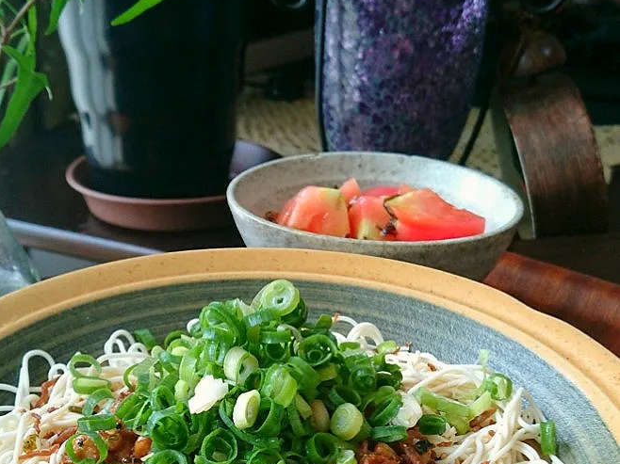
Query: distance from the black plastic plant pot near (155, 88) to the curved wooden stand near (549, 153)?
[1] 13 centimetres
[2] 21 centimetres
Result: 2
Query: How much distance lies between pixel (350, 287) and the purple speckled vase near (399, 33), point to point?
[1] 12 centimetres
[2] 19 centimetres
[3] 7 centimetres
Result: 2
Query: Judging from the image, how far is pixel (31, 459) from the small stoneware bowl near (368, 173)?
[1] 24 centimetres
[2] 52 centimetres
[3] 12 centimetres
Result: 1
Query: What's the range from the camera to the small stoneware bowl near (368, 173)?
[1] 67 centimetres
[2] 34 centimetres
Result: 1
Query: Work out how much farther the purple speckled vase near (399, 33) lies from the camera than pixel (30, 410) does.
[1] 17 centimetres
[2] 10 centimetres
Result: 1
